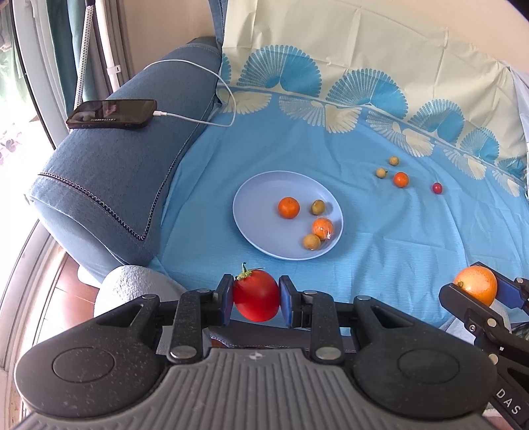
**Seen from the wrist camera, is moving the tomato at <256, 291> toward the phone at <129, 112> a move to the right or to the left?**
left

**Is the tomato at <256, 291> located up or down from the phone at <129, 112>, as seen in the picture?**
down

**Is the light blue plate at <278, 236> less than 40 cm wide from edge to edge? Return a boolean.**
True

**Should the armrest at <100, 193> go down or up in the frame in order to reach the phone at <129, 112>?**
up

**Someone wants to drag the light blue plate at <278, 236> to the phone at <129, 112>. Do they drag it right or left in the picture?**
left

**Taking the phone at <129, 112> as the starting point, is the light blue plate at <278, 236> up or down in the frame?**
down

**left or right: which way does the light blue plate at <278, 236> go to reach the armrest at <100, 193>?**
left

